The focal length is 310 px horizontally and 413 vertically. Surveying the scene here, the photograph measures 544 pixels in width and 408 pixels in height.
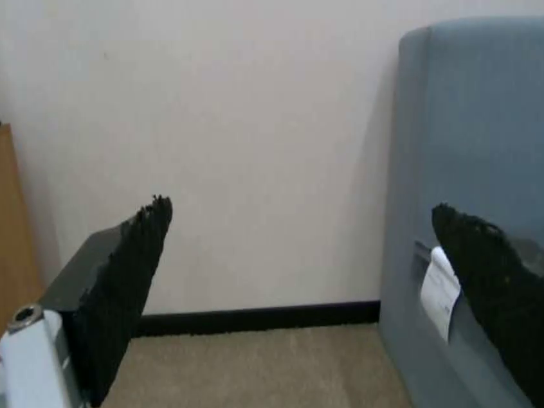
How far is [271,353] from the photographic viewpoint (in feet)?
2.638

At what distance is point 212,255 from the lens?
0.822m

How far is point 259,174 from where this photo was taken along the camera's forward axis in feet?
2.575

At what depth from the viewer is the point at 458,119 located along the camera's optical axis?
23.49 inches

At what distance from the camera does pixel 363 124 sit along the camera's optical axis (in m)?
0.771

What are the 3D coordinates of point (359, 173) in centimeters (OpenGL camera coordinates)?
(22.2, 5.8, -79.8)

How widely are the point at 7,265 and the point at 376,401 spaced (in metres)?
0.792

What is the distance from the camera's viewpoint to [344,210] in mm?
818

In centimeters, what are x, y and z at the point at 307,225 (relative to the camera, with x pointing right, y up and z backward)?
(9.2, -4.3, -82.2)

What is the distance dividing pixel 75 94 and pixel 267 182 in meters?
0.466

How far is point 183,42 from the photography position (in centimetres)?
71.1

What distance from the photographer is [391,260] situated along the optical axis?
2.549 feet

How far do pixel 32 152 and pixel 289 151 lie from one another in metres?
0.604

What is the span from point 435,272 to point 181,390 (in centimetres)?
56.3

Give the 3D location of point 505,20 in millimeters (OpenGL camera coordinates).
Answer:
(439, 258, -587)

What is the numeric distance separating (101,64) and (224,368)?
1.978 feet

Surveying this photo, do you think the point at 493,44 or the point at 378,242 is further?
the point at 378,242

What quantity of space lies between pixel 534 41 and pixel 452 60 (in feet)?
0.492

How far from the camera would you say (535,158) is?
0.596m

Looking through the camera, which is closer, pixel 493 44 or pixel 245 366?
pixel 493 44
